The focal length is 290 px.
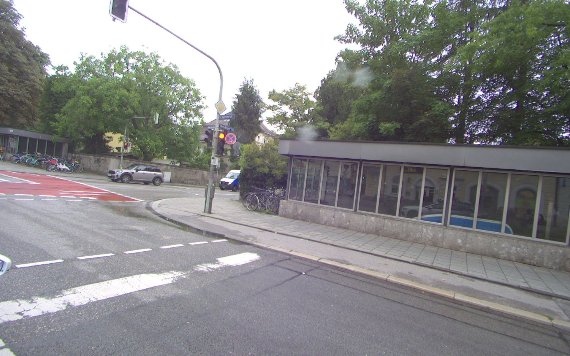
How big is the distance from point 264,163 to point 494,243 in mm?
12028

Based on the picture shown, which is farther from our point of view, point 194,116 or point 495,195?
point 194,116

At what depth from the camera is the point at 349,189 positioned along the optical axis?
48.1ft

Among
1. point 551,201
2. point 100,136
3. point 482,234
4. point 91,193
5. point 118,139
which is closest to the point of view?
point 482,234

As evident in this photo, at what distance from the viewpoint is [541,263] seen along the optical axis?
7.74 meters

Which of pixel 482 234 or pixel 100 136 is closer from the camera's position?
pixel 482 234

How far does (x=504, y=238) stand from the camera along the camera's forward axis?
26.8 ft

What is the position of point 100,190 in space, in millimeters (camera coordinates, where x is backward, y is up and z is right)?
(-14828, -204, -9391)

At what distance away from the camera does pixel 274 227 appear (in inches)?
367

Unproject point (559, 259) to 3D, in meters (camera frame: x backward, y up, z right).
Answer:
(-7.56, -1.82, 7.05)

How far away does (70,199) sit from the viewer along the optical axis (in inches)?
407

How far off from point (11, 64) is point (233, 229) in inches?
1807

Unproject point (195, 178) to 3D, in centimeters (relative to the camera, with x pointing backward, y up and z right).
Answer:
(-3535, 84, -1094)

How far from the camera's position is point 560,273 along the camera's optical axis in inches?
285

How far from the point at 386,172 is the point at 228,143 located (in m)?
7.47

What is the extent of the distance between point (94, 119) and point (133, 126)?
5.38 m

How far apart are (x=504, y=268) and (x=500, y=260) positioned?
3.42 ft

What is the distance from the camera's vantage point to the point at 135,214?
30.4 ft

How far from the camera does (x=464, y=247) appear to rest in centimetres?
866

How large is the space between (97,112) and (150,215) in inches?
795

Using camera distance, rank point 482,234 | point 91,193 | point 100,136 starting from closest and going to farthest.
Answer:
point 482,234, point 91,193, point 100,136

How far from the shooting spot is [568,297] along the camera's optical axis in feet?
18.1

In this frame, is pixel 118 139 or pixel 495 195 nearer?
pixel 495 195
